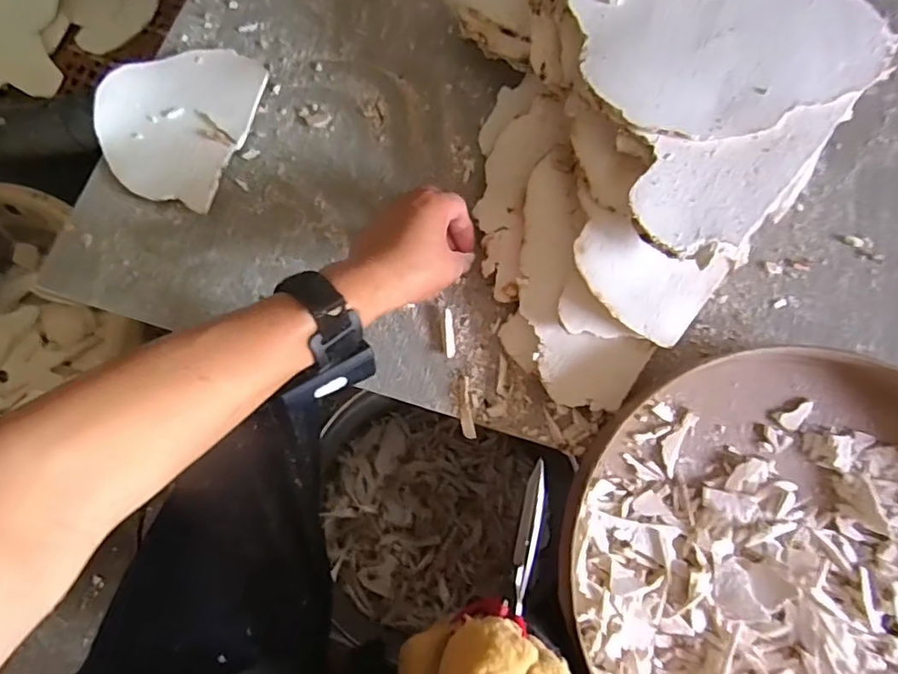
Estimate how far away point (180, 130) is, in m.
0.489
